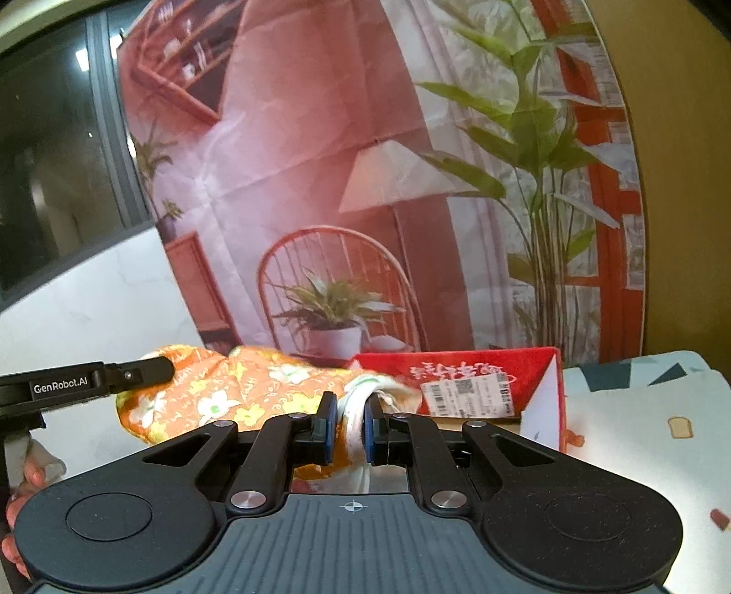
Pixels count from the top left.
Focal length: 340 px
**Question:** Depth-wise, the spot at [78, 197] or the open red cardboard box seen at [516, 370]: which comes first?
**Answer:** The open red cardboard box seen at [516, 370], it seems.

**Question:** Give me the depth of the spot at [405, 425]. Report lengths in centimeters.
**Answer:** Around 9.7 centimeters.

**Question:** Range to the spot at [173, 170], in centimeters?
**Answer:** I'd estimate 84.4 centimeters.

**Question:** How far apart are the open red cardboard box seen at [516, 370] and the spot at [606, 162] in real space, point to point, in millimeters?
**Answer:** approx 426 millimeters

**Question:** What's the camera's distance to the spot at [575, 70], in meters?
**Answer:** I'd estimate 0.382 meters.

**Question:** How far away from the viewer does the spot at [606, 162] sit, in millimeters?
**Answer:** That's 442 millimeters.

